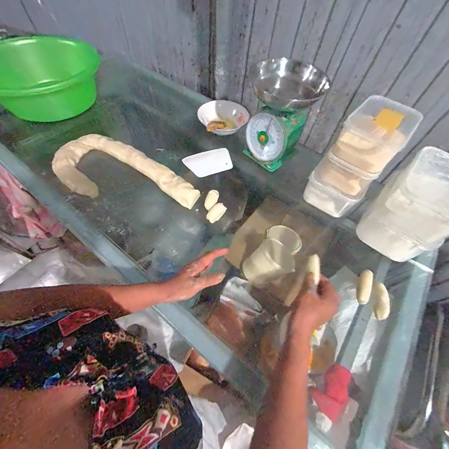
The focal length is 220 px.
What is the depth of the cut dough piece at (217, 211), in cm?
56.5
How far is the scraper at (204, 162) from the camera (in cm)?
69.1
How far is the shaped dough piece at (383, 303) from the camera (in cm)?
46.4
